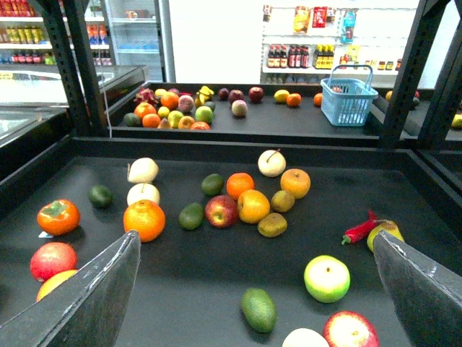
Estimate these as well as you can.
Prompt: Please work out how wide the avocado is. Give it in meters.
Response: around 0.057 metres

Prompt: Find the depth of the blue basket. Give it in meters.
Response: around 1.324 metres

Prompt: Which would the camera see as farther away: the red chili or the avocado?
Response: the red chili

